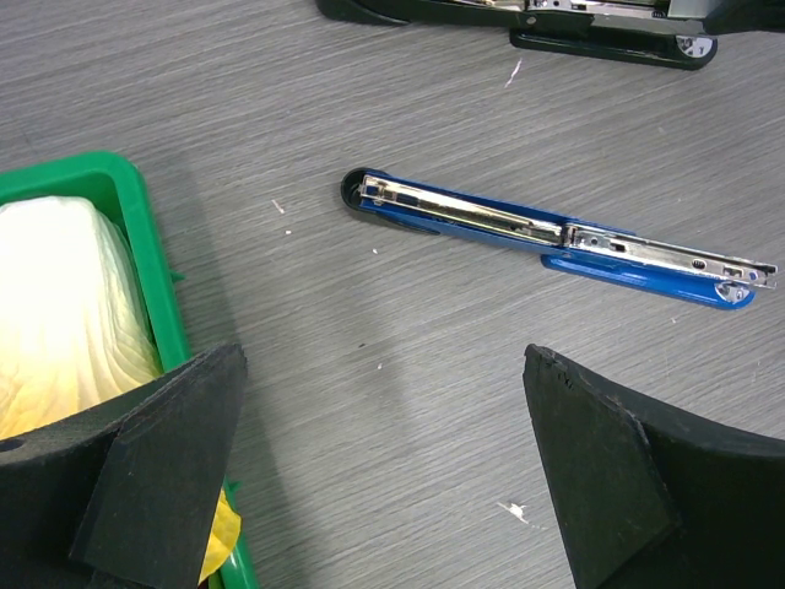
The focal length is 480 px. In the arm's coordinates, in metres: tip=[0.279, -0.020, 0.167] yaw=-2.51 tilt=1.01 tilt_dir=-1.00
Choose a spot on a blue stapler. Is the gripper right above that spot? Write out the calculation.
Blue stapler: at (573, 246)
Spot straight below the gripper: (362, 359)
Gap right in the picture ≈ 0.128 m
Gap up in the picture ≈ 0.069 m
Picture right, in the arm's axes = (cos(yaw), sin(yaw)) = (cos(-2.51), sin(-2.51)) = (-0.807, -0.590)
Picture up, in the arm's axes = (-sin(yaw), cos(yaw)) = (0.590, -0.807)
Move = gap right * picture right + gap up * picture up = 0.128 * (-0.807, -0.590) + 0.069 * (0.590, -0.807) = (-0.063, -0.131) m
Target = tip + move = (0.279, -0.020) + (-0.063, -0.131) = (0.216, -0.151) m
Length of the move = sqrt((-0.063)^2 + (-0.131)^2) = 0.145 m
Lined up (within 0.02 m)? 0.145 >= 0.02, so no
